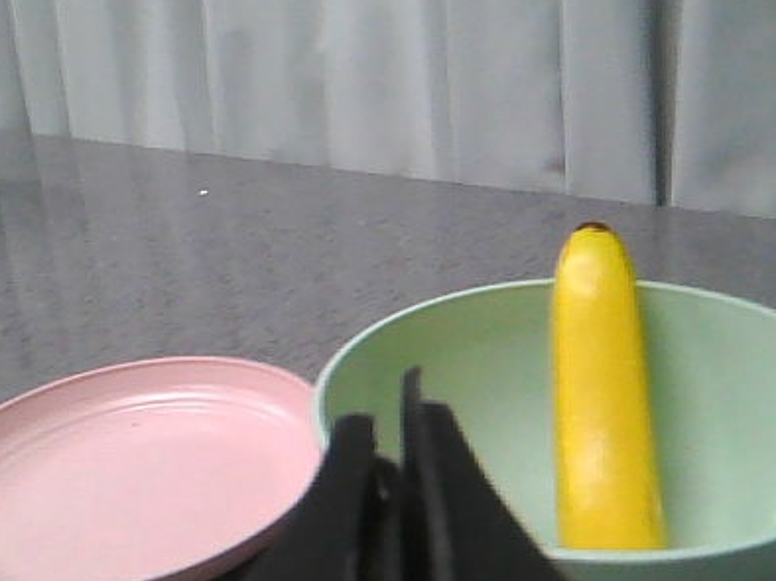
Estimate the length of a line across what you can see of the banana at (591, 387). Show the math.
Actual size ≈ 3.7 cm
Edge pixels: (554, 390), (647, 383)
Apparent size = sqrt((647 - 554)^2 + (390 - 383)^2) = 93 px
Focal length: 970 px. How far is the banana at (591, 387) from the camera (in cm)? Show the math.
Distance from the camera = focal length * actual size / apparent size = 970 * 3.7 / 93 = 38.6 cm
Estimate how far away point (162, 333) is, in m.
0.67
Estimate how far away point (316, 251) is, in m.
0.80
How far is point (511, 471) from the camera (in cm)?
43.5
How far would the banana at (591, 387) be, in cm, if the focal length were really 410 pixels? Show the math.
Distance from the camera = focal length * actual size / apparent size = 410 * 3.7 / 93 = 16.3 cm
